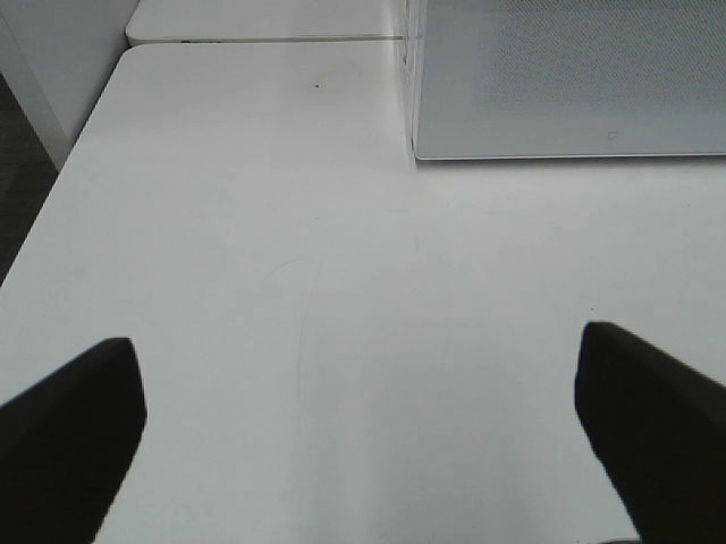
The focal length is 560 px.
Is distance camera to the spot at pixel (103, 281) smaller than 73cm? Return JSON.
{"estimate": true}
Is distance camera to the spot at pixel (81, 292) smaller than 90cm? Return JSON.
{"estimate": true}
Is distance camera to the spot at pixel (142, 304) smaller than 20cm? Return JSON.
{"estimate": false}
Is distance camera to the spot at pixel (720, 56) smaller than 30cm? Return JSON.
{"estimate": false}
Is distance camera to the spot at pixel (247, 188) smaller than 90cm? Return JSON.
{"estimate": true}
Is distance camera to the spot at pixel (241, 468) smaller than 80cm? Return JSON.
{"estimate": true}
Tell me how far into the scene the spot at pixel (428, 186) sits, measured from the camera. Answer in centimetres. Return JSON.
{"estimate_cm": 52.8}
